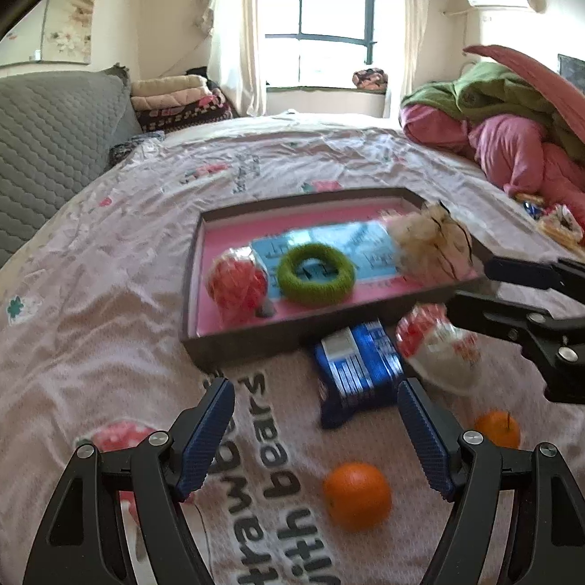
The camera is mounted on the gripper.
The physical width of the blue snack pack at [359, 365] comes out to 5.5 centimeters.
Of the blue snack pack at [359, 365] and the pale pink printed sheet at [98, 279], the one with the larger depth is the pale pink printed sheet.
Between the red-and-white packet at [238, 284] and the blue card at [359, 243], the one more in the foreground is the red-and-white packet.
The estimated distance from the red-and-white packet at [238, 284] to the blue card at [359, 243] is 16.9 centimeters.
